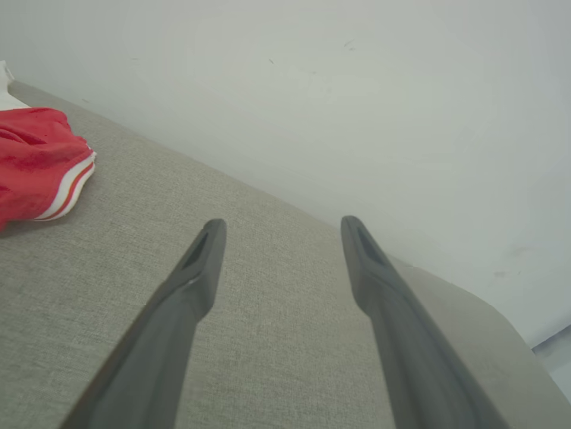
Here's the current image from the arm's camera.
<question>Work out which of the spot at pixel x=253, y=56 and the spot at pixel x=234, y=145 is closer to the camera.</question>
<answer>The spot at pixel x=253, y=56, it seems.</answer>
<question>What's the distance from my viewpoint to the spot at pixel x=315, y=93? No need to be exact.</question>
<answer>Maybe 54 centimeters.</answer>
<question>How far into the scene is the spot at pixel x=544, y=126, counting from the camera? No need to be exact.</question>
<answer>It's roughly 59 centimeters from the lens.</answer>
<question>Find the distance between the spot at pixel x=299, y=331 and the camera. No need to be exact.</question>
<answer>Somewhere near 28 centimeters.</answer>
